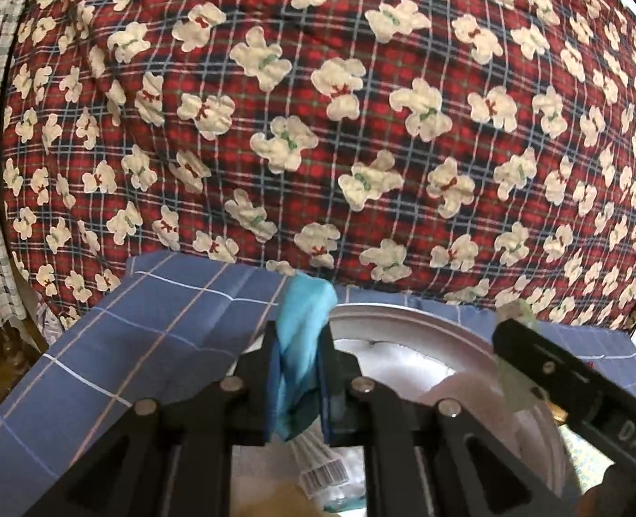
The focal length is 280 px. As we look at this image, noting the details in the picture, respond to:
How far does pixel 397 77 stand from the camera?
25.9 cm

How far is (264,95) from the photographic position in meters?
0.28

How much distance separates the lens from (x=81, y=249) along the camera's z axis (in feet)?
1.34

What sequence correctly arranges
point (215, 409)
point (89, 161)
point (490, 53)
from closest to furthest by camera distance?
point (215, 409)
point (490, 53)
point (89, 161)

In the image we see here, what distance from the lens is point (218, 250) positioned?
0.41 meters

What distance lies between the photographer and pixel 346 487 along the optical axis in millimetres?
100

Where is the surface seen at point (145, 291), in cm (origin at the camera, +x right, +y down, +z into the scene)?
(-21.3, 4.1, 30.3)

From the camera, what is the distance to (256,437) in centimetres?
6.1

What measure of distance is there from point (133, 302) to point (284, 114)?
0.28 meters

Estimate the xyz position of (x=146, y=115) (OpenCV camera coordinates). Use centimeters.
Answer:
(-22.5, -19.4, 29.1)

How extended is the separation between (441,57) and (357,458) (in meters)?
0.38

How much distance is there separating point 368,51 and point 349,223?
0.692 ft

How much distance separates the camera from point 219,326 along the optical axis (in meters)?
0.28

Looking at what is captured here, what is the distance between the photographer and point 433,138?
0.940ft

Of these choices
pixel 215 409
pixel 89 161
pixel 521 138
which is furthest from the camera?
pixel 89 161

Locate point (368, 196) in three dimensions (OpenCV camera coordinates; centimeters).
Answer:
(6.1, -7.3, 32.9)

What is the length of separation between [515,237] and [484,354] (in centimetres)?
21.2

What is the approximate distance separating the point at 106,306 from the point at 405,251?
383 mm

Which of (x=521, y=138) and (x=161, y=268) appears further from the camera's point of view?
(x=161, y=268)

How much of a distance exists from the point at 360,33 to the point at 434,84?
0.329 ft

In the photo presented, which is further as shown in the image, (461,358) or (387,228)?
(387,228)

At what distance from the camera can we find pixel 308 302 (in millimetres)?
115
